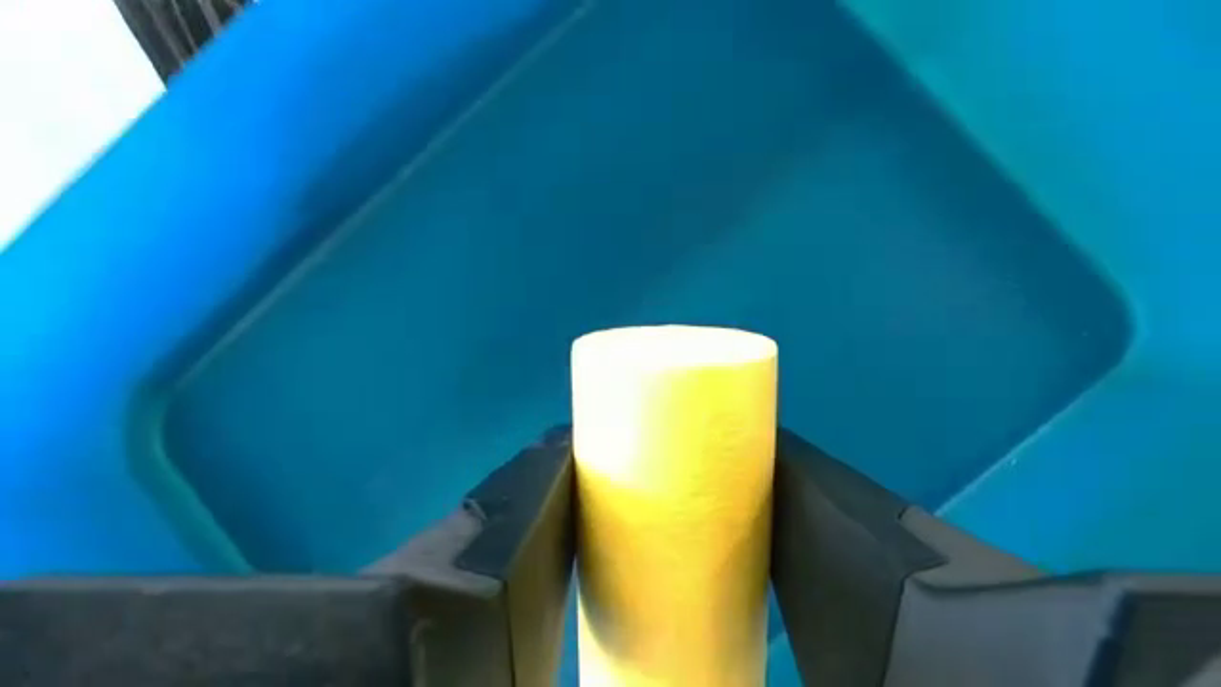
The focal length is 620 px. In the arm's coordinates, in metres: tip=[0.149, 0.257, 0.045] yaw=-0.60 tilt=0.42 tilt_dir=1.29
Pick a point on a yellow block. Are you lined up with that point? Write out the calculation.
Yellow block: pixel (672, 413)
Where the gripper would land: (671, 457)
Error right in the image ≈ 0.002 m
Error up in the image ≈ 0.010 m
Image right, in the arm's axes = (cos(yaw), sin(yaw)) = (cos(-0.60), sin(-0.60)) = (0.825, -0.565)
Image up, in the arm's axes = (-sin(yaw), cos(yaw)) = (0.565, 0.825)
Move = error right × image right + error up × image up = 0.002 × (0.825, -0.565) + 0.010 × (0.565, 0.825) = (0.007, 0.007) m
New position = tip + move = (0.149, 0.257) + (0.007, 0.007) = (0.156, 0.264) m
Distance to move = √(0.007² + 0.007²) = 0.010 m
Lined up (within 0.02 m)? 0.010 < 0.02, so yes
